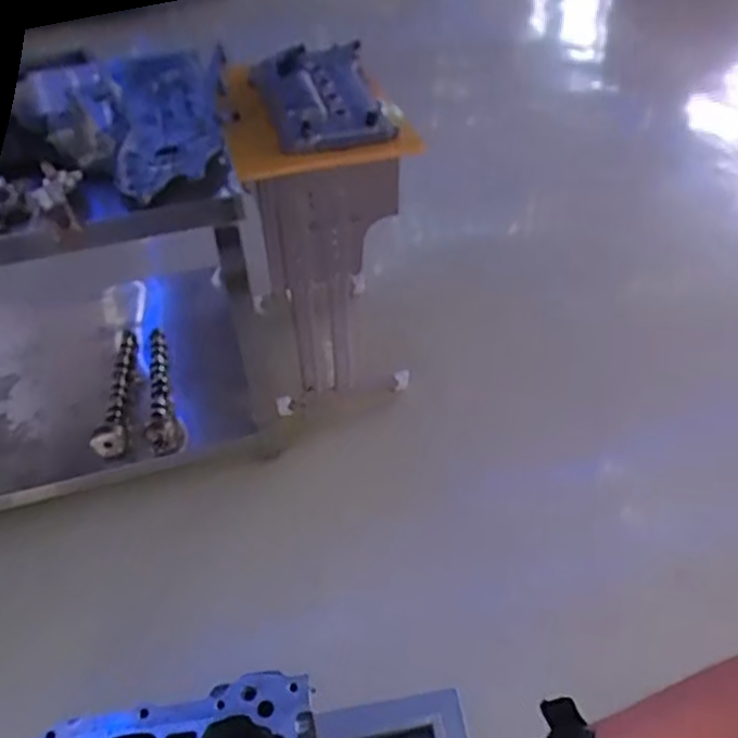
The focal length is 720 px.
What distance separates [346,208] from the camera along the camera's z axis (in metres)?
1.492

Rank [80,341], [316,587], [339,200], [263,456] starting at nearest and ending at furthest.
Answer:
[339,200]
[263,456]
[80,341]
[316,587]

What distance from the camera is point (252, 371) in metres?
1.719

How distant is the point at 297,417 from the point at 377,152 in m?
0.717

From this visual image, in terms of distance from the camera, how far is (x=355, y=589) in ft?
7.173

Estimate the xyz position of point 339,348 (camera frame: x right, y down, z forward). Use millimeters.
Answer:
(-75, -50, 1793)

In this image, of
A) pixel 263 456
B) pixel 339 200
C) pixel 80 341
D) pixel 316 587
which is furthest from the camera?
pixel 316 587

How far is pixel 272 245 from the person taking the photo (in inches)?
62.74

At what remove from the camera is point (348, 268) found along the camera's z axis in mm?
1647

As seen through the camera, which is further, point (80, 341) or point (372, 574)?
point (372, 574)

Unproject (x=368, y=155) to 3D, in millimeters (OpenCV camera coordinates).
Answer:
(-1, -433, 1456)

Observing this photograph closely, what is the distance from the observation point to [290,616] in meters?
2.112

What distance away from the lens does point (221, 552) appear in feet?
6.546

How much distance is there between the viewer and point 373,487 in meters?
2.085

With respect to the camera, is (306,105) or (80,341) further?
(80,341)

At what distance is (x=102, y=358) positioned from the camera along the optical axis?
1.862 m

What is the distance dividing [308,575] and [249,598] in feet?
0.594

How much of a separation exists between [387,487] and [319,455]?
0.275 metres

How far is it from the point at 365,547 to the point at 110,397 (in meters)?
0.886

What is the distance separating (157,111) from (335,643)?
1624 millimetres

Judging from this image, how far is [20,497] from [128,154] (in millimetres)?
901

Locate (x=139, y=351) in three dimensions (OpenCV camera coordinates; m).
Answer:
(-0.597, -0.047, 1.864)

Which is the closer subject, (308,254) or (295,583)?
(308,254)
